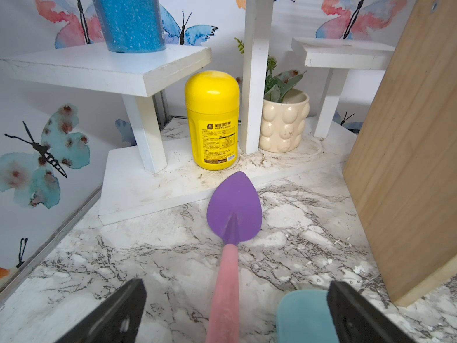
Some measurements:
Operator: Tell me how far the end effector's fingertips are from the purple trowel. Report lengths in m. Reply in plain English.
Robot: About 0.154 meters from the purple trowel.
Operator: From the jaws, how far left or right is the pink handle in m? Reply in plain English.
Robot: Close to 0.010 meters left.
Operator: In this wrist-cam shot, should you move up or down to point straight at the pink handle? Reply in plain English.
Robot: Nudge it down.
